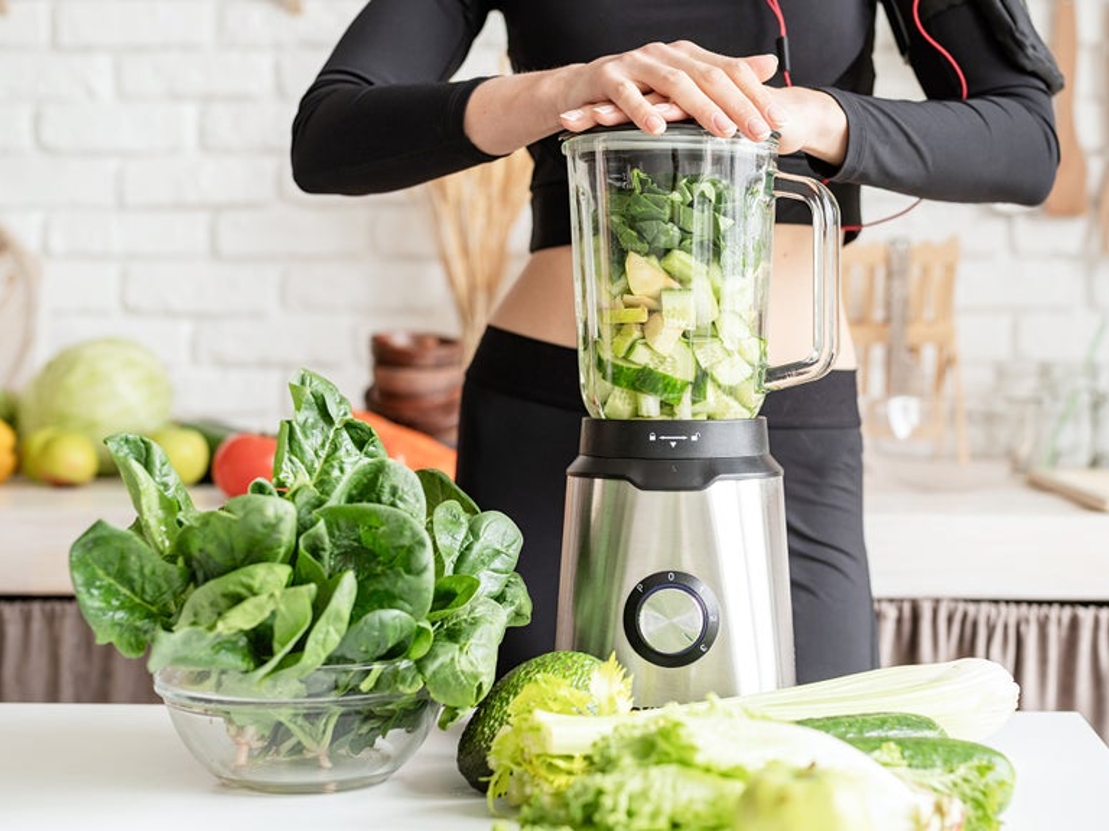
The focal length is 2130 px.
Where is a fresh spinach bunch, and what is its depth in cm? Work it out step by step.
Location: (308, 570)
Edge pixels: (72, 551), (526, 592)
Span in pixels = sqrt((526 - 72)**2 + (592 - 551)**2) = 456 px
Physical span ~ 27.6 cm
Distance = focal length * physical span / span in pixels = 2130 * 27.6 / 456 = 128.9 cm
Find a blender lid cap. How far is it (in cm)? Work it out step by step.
Location: (669, 133)
Edge pixels: (556, 133), (779, 136)
Span in pixels = sqrt((779 - 556)**2 + (136 - 133)**2) = 223 px
Physical span ~ 15.5 cm
Distance = focal length * physical span / span in pixels = 2130 * 15.5 / 223 = 148.0 cm
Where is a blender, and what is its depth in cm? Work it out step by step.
Location: (680, 410)
Edge pixels: (676, 698), (685, 126)
Span in pixels = sqrt((685 - 676)**2 + (698 - 126)**2) = 572 px
Physical span ~ 39.1 cm
Distance = focal length * physical span / span in pixels = 2130 * 39.1 / 572 = 145.6 cm
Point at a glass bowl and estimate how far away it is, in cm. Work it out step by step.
Location: (301, 723)
Edge pixels: (171, 720), (431, 726)
Span in pixels = sqrt((431 - 171)**2 + (726 - 720)**2) = 260 px
Physical span ~ 16.1 cm
Distance = focal length * physical span / span in pixels = 2130 * 16.1 / 260 = 131.9 cm
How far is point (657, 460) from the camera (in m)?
1.44
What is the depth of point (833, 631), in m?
1.91
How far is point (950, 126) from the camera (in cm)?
173.7
